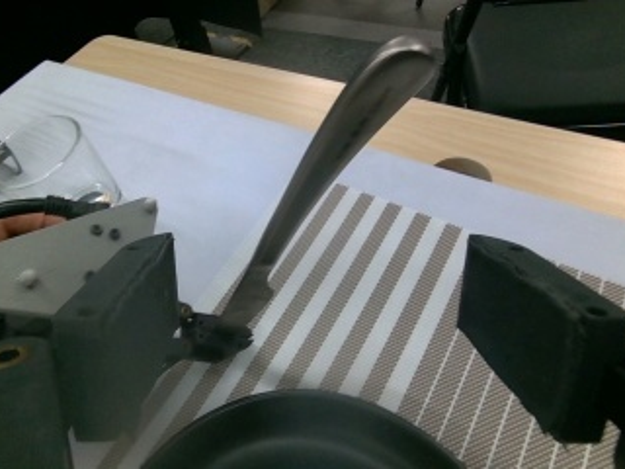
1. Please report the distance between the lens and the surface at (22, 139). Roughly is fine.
around 31 cm
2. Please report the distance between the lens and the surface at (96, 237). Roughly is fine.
around 16 cm
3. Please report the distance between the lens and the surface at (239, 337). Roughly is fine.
around 26 cm
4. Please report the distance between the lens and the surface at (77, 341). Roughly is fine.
around 6 cm
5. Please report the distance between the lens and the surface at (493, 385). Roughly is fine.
around 24 cm
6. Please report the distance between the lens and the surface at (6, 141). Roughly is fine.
around 31 cm
